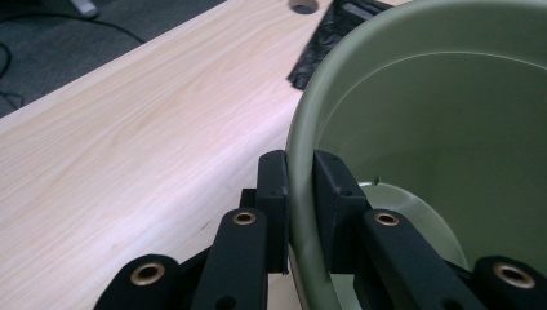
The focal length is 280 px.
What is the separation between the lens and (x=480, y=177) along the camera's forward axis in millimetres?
197

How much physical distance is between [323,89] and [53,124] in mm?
352

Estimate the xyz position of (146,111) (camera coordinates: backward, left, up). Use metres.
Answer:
(-0.340, 0.155, 0.053)

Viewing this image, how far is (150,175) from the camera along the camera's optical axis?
0.991ft

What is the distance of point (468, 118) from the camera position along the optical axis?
188 mm

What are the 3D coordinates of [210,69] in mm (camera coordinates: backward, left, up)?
(-376, 84, 116)

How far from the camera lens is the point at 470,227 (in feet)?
0.672

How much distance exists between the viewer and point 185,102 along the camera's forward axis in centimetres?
34.8

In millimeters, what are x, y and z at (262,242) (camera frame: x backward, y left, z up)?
(-61, 2, -19)

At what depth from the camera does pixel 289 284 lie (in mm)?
256

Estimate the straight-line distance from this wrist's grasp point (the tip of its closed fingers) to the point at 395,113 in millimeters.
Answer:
111

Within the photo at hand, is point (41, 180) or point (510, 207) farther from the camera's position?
point (41, 180)

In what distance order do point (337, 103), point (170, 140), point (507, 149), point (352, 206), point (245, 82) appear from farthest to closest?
point (245, 82) → point (170, 140) → point (507, 149) → point (337, 103) → point (352, 206)

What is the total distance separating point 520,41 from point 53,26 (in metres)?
1.892

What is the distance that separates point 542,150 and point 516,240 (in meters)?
0.062

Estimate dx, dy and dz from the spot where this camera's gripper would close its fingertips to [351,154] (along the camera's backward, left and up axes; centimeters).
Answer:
(-8.3, -4.5, 0.8)

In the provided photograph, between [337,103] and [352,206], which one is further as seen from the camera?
[337,103]

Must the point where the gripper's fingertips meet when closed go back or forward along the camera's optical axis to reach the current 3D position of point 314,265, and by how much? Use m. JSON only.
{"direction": "back", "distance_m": 0.035}

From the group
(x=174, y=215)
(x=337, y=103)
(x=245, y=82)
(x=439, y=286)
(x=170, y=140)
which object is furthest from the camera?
(x=245, y=82)

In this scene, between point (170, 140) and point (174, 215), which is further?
point (170, 140)

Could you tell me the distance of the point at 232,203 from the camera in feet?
0.956

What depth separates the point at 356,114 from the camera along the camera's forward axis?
180 millimetres

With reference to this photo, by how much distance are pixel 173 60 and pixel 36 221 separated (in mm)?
243

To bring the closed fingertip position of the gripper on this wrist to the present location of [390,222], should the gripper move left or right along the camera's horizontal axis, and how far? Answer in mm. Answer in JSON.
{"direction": "right", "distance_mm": 19}

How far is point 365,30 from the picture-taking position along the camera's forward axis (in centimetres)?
13.3

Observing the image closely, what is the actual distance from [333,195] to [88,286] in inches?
10.82
